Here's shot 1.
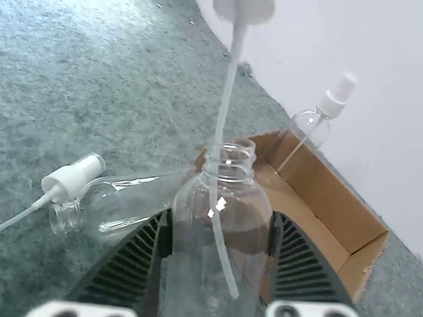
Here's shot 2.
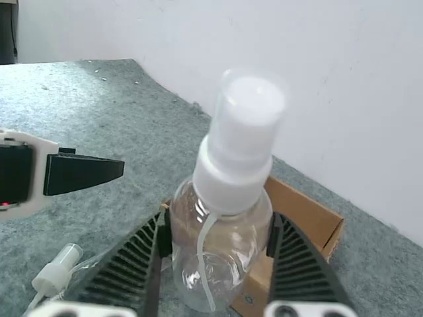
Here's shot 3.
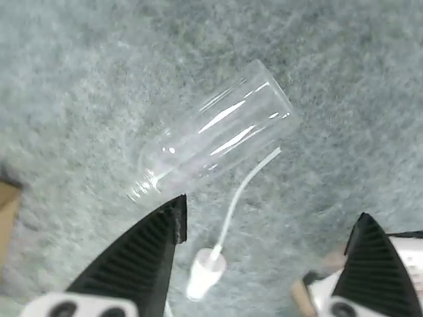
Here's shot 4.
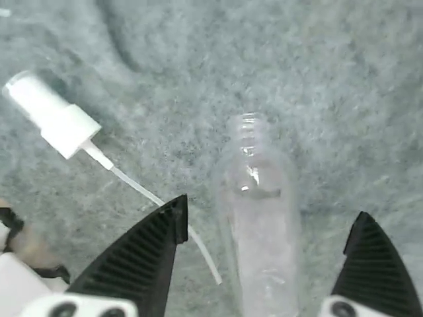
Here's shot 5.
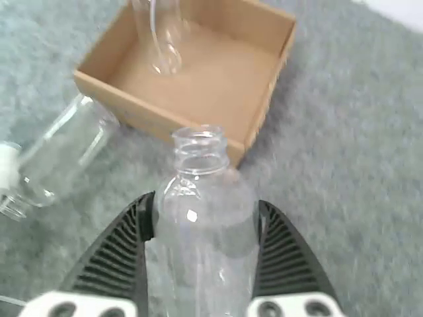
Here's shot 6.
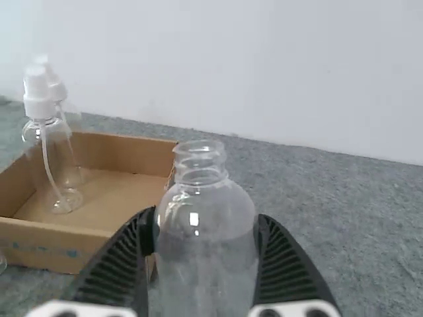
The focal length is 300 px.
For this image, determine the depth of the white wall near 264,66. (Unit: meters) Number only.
0.467

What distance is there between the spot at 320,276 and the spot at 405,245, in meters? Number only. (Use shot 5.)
0.246

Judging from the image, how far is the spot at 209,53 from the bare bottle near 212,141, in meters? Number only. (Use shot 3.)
0.057

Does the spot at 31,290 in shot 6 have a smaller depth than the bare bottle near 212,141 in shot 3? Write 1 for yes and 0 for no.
0

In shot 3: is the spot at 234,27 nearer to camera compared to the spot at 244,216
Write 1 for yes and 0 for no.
1

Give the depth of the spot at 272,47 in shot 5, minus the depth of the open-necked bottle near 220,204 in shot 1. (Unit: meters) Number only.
0.245

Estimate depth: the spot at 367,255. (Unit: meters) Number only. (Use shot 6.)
0.338

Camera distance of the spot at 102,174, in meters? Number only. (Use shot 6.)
0.397

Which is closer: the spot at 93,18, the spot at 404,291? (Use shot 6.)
spot at 404,291

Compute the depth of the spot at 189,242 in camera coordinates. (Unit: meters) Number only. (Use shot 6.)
0.109

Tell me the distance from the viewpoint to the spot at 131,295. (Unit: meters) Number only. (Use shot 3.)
0.083

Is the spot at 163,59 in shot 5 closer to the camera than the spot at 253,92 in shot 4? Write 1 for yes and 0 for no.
0

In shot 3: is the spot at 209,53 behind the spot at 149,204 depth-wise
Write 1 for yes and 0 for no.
0

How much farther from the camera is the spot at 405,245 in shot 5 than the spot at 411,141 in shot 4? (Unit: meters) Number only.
0.115

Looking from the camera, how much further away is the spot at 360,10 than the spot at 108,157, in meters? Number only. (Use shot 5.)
0.125

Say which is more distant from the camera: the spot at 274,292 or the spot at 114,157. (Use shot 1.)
spot at 114,157

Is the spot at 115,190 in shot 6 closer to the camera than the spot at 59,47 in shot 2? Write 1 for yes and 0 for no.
1

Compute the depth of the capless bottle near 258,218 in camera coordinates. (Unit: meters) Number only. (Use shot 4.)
0.188

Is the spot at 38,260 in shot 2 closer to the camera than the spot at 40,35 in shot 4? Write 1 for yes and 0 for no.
0

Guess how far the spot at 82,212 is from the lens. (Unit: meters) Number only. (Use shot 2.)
0.366

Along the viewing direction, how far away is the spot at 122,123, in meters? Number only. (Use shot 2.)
0.559

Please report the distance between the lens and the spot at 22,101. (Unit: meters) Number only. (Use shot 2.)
0.525

